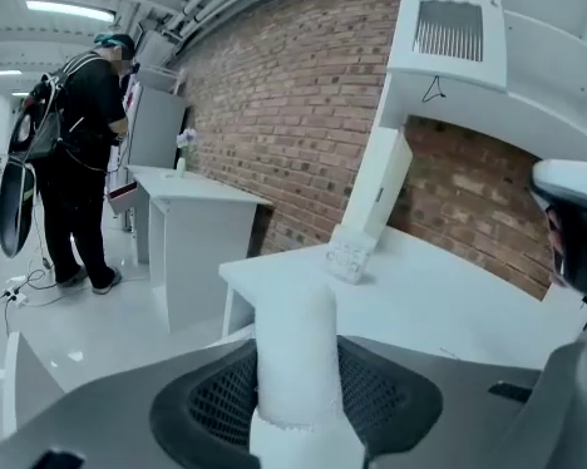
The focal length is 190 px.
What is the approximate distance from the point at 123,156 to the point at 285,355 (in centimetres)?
224.7

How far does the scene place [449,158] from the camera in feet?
1.815

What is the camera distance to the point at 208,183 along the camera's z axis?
3.727 ft

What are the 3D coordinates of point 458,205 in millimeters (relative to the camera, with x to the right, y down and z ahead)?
(583, -115, 550)

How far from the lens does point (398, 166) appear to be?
45.0 cm

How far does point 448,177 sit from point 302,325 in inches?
30.61

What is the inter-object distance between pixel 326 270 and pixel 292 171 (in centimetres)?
77.3

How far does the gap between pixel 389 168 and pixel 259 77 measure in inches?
48.29

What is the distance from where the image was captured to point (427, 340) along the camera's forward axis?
0.620ft

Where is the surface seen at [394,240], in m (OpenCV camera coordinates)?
(0.357, 0.016, 0.625)

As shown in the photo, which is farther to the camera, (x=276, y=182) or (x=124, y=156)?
(x=124, y=156)

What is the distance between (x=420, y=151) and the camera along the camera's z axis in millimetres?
613

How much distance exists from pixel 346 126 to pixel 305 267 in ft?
2.493

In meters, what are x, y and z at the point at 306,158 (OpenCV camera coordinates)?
(0.066, -0.383, 0.925)

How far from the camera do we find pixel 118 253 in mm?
1289

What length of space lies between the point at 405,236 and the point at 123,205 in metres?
1.689

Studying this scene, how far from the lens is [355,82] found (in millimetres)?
737

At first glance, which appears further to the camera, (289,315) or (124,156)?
(124,156)

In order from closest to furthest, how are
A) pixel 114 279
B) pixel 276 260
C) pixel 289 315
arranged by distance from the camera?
pixel 289 315 < pixel 276 260 < pixel 114 279

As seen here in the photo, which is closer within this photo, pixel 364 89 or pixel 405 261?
pixel 405 261

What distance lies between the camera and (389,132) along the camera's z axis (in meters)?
0.394

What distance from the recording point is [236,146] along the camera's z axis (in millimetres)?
1236

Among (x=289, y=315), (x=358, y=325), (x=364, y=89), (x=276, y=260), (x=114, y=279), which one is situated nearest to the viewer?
(x=289, y=315)
